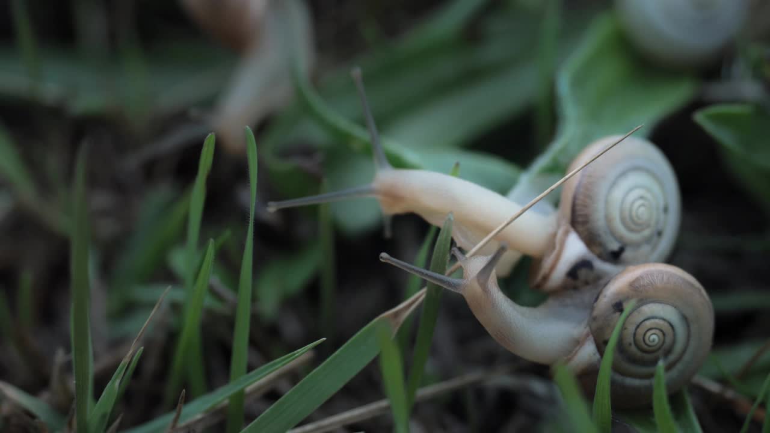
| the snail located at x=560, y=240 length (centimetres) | 3.9 |
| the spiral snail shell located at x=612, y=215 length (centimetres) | 1.7 |
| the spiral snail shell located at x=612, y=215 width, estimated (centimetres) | 1.2 |
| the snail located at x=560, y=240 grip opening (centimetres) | 1.4 |
